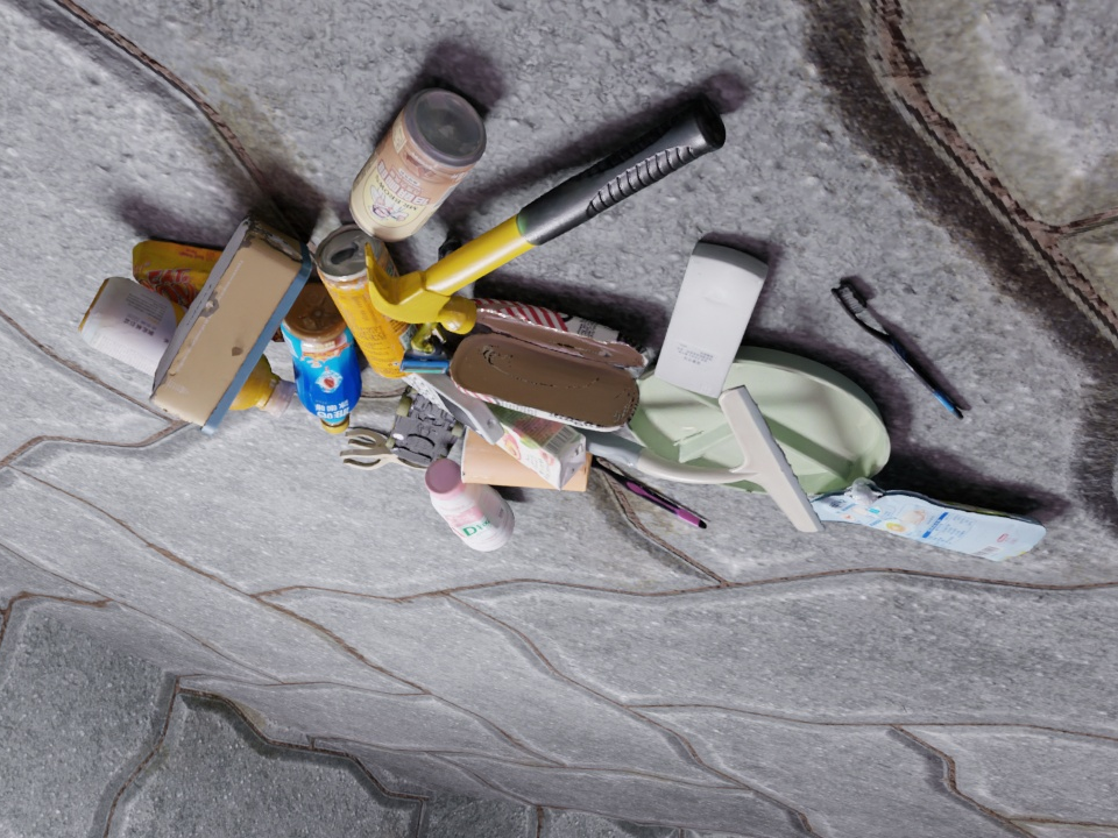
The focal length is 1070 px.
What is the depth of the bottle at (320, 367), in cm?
101.8
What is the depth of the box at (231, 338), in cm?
87.6
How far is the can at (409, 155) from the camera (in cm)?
72.9
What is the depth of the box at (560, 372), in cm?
88.3
